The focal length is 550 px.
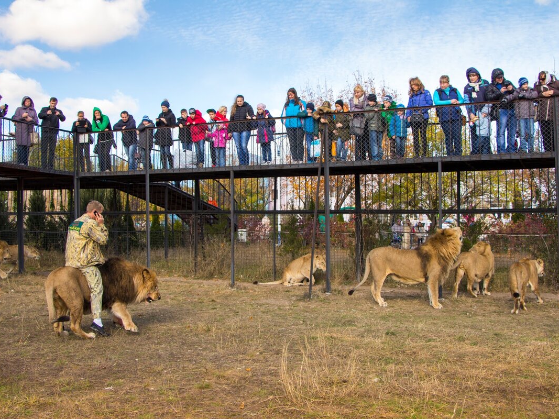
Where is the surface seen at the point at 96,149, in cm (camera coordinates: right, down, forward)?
(-513, -169, 1551)

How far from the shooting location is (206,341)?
7.94 metres

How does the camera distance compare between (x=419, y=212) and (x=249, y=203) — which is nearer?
(x=419, y=212)

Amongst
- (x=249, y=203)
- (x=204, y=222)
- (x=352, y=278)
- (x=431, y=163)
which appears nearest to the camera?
(x=431, y=163)

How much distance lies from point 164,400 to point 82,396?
2.69ft

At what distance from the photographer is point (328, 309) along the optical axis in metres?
10.6

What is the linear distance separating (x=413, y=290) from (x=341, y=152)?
3.73 m

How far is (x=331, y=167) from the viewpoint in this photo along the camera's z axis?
518 inches

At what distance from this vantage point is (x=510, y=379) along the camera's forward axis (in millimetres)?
5822

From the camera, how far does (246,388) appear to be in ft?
18.7

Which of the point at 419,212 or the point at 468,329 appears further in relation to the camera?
the point at 419,212

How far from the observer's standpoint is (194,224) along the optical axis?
1703 cm

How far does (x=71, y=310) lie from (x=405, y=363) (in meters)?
4.69

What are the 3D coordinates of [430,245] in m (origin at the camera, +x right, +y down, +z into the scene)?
(3.02, 0.73, 11.07)

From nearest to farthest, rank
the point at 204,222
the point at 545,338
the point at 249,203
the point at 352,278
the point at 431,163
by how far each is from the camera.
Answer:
1. the point at 545,338
2. the point at 431,163
3. the point at 352,278
4. the point at 204,222
5. the point at 249,203

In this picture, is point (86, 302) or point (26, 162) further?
point (26, 162)

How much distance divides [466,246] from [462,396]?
8514 mm

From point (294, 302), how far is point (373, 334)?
3555mm

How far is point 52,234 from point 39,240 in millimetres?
564

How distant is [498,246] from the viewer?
1405 cm

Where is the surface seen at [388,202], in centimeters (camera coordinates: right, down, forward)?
(406, -24, 2048)

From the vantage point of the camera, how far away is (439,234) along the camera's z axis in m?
11.2

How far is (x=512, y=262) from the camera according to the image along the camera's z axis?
45.5ft
